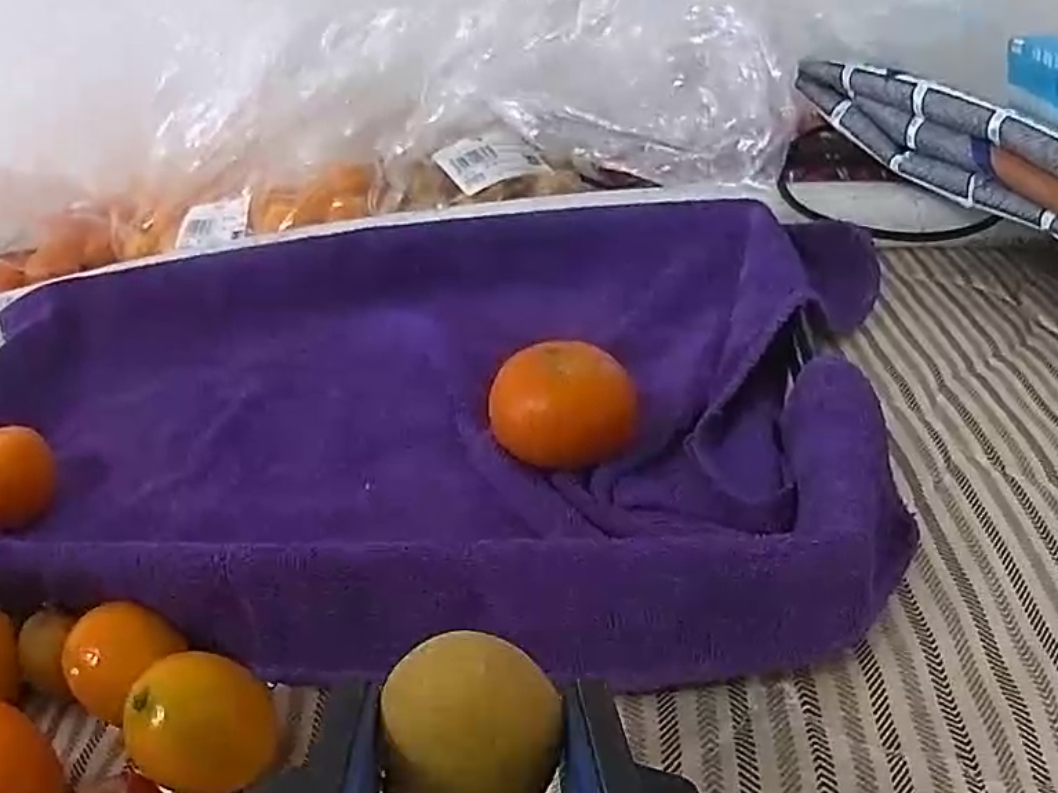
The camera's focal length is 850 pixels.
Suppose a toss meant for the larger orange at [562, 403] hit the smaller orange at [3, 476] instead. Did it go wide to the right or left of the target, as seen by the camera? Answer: Left
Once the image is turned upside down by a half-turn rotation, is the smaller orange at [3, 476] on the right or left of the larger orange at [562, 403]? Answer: Right
